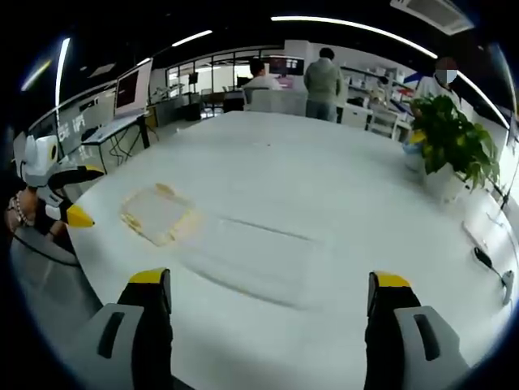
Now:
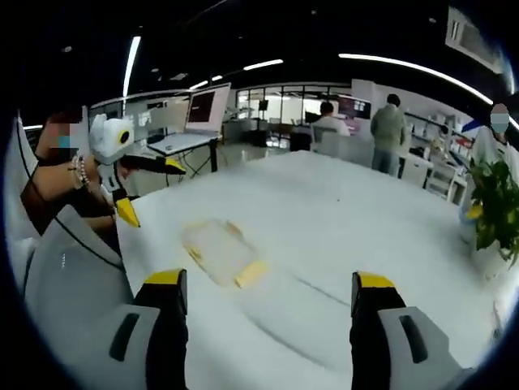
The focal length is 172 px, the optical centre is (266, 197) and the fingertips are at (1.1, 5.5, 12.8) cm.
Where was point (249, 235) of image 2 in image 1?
[181, 192]
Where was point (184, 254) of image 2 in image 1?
[125, 227]
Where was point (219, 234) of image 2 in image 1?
[154, 200]
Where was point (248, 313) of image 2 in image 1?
[185, 262]
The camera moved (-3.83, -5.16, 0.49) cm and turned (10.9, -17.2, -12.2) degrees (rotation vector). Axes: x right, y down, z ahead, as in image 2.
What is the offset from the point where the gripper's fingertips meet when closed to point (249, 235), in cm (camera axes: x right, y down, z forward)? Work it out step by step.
Match in image 1: (181, 192)
Lens distortion: too large to triangulate
Depth ≈ 36.6 cm
Right of the camera = (x - centre x) · depth / focal length = (249 - 266) · 36.6 / 172 = -3.6 cm
Down from the camera = (y - centre y) · depth / focal length = (235 - 197) · 36.6 / 172 = 8.1 cm
From the fingertips = (right, down, depth) - fingertips = (-3.6, 8.1, 36.6) - (1.1, 5.5, 12.8) = (-4.7, 2.6, 23.8) cm
Is that point where the fingertips would close? no
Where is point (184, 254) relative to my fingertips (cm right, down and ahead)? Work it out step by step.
Match in image 1: (125, 227)
Lens distortion: too large to triangulate
Depth ≈ 29.7 cm
Right of the camera ≈ -16.1 cm
Down from the camera ≈ 11.1 cm
From the fingertips = (right, down, depth) - fingertips = (-16.1, 11.1, 29.7) - (1.1, 5.5, 12.8) = (-17.2, 5.6, 16.9) cm
Is that point where the fingertips would close? no
